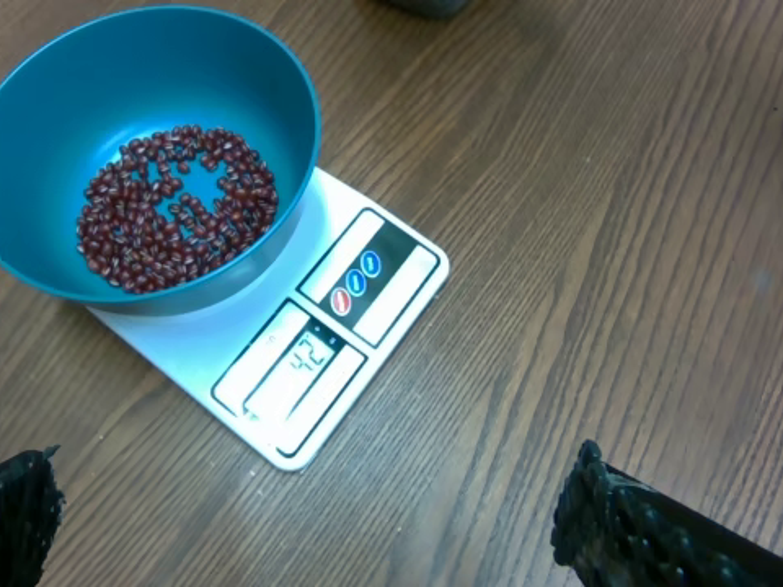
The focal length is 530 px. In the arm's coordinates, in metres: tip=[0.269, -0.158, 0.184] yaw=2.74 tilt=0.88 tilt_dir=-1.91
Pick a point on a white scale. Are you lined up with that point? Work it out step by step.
White scale: at (276, 356)
Spot straight below the gripper: (341, 514)
Gap right in the image: about -0.033 m
Gap up in the image: about 0.078 m
Image right, in the arm's axes = (cos(yaw), sin(yaw)) = (cos(2.74), sin(2.74)) = (-0.920, 0.391)
Image up, in the arm's axes = (-sin(yaw), cos(yaw)) = (-0.391, -0.920)
Move = gap right * image right + gap up * image up = -0.033 * (-0.920, 0.391) + 0.078 * (-0.391, -0.920) = (0.000, -0.085) m
Goal = tip + move = (0.269, -0.158) + (0.000, -0.085) = (0.269, -0.243) m
Distance to move = sqrt(0.000^2 + (-0.085)^2) = 0.085 m
Lined up (within 0.02 m)? 0.085 >= 0.02, so no
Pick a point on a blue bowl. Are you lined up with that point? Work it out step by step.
Blue bowl: at (160, 67)
Spot straight below the gripper: (341, 514)
Gap right in the image: about -0.097 m
Gap up in the image: about 0.231 m
Image right, in the arm's axes = (cos(yaw), sin(yaw)) = (cos(2.74), sin(2.74)) = (-0.920, 0.391)
Image up, in the arm's axes = (-sin(yaw), cos(yaw)) = (-0.391, -0.920)
Move = gap right * image right + gap up * image up = -0.097 * (-0.920, 0.391) + 0.231 * (-0.391, -0.920) = (-0.001, -0.250) m
Goal = tip + move = (0.269, -0.158) + (-0.001, -0.250) = (0.268, -0.408) m
Distance to move = sqrt((-0.001)^2 + (-0.250)^2) = 0.250 m
Lined up (within 0.02 m)? 0.250 >= 0.02, so no
